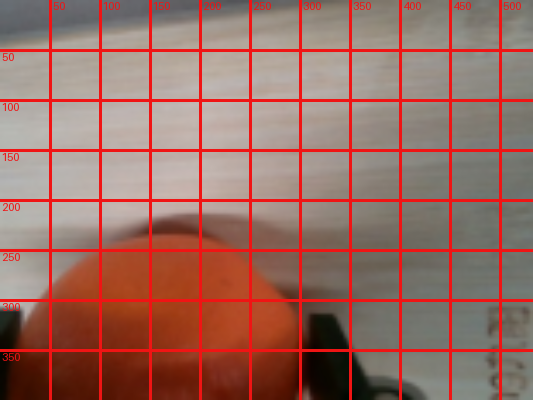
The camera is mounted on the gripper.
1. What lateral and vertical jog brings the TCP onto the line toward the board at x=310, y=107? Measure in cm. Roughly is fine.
4 centimetres right, 7 centimetres up
